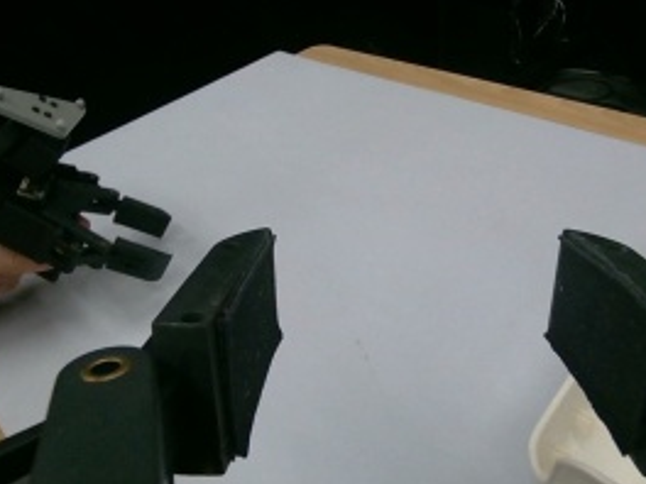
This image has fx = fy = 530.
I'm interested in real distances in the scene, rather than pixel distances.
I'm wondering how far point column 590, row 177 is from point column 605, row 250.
15.2 inches
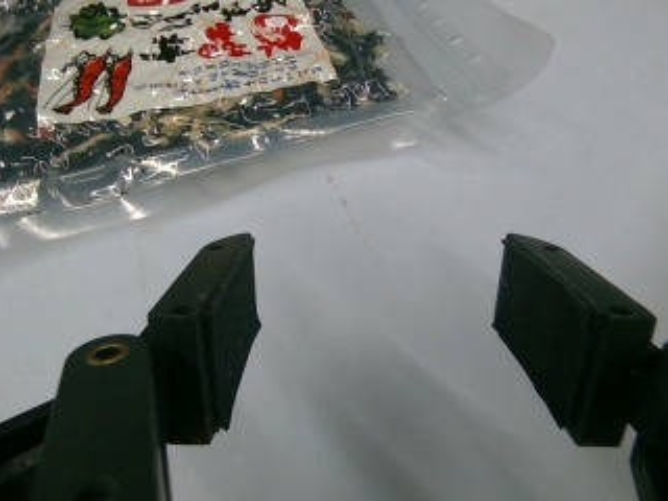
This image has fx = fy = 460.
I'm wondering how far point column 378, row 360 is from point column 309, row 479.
1.5 inches
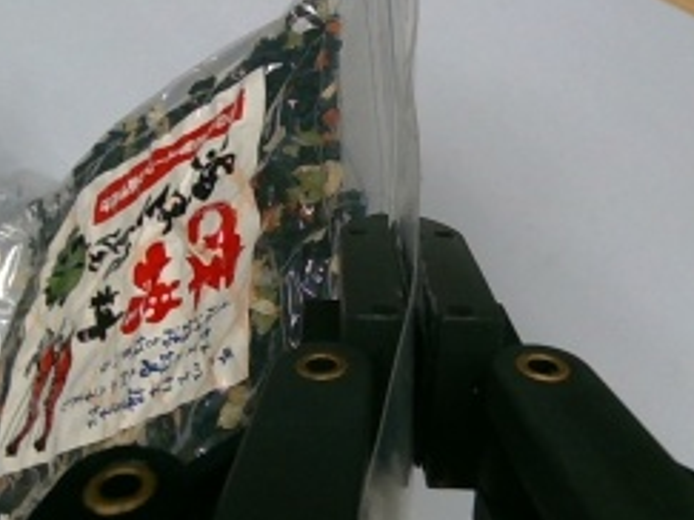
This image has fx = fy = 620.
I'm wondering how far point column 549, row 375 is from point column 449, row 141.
9.2 inches
